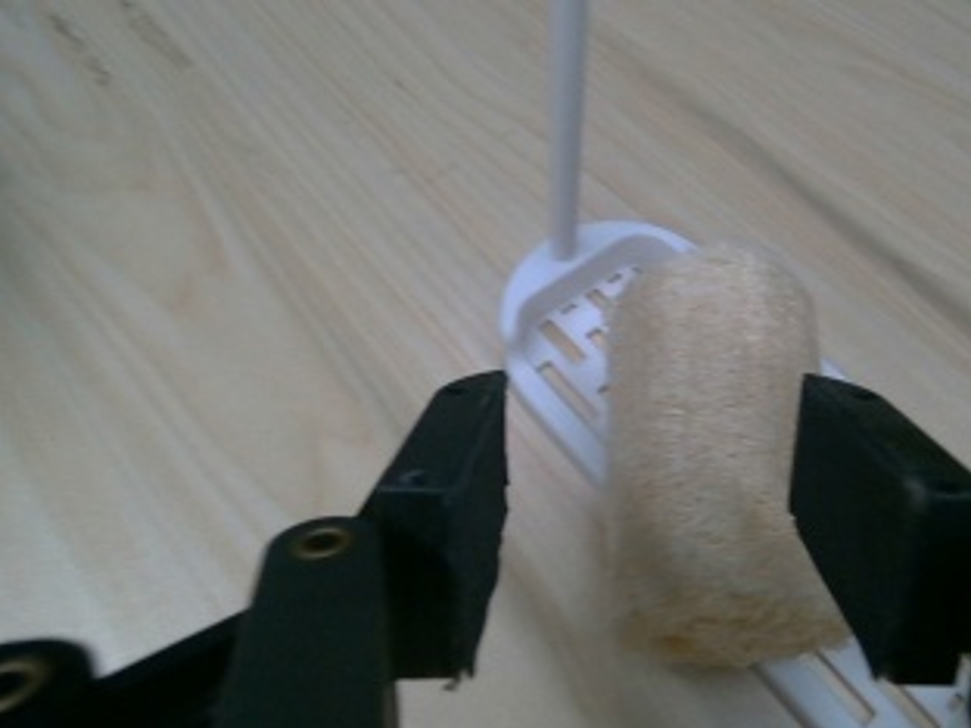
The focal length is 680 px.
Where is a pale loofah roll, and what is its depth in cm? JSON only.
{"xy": [723, 602], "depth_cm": 13.1}
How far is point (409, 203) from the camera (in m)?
0.221
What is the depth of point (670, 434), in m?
0.143
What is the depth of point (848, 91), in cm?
26.0
